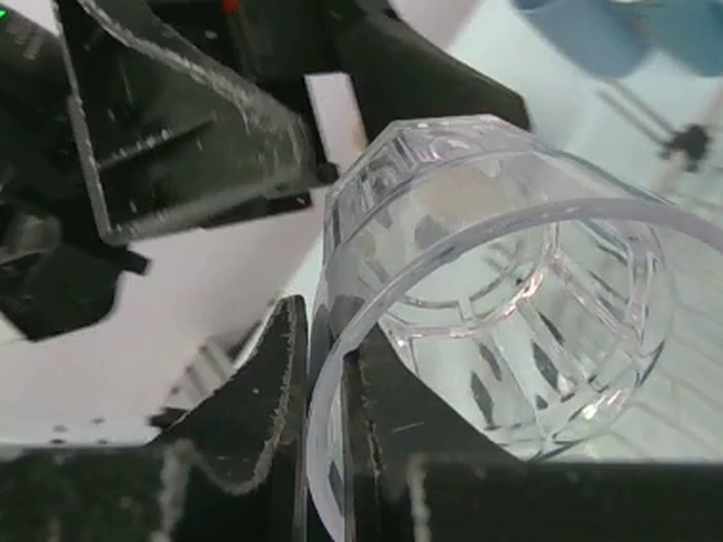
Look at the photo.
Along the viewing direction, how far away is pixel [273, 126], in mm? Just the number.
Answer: 174
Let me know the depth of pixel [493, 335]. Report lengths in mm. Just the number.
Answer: 193
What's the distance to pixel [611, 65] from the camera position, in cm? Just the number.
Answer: 59.1
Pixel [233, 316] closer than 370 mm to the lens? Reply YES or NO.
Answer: NO.
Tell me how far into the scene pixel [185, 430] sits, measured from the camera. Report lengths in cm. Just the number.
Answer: 8.5
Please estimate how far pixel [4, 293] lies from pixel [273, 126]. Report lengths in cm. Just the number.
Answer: 23.6
